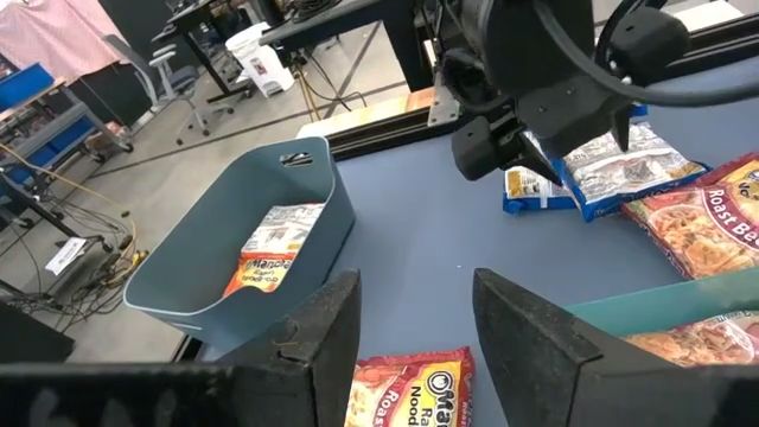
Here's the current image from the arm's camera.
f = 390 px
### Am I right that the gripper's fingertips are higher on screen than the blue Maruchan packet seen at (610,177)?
no

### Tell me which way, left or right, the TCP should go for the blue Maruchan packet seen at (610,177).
right

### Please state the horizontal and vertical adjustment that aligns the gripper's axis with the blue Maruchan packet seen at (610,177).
203mm right, then 32mm down

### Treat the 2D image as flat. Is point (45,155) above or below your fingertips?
above

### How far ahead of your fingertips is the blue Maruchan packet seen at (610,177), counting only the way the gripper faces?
255mm

